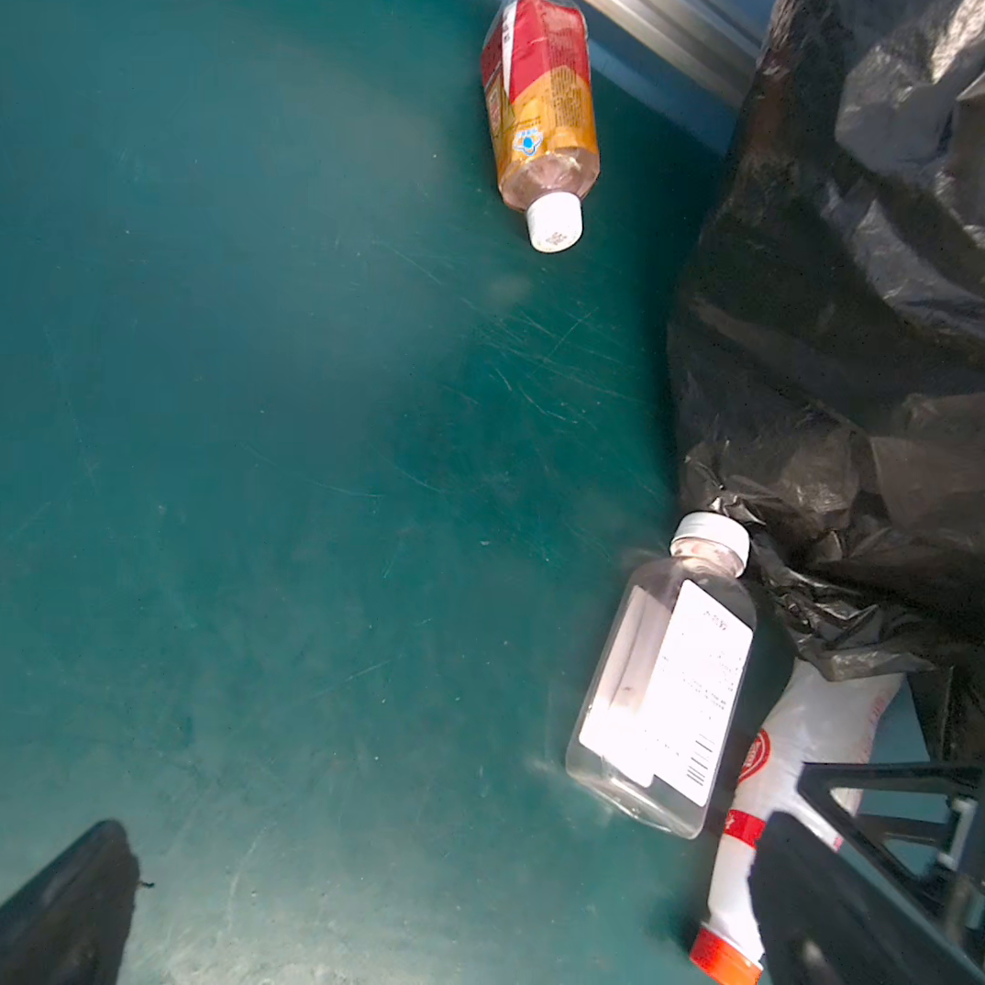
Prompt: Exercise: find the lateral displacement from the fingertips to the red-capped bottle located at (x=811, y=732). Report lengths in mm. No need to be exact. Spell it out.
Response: two hundred one millimetres right

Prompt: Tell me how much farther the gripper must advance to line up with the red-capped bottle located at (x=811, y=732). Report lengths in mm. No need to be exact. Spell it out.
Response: one hundred seventy-three millimetres

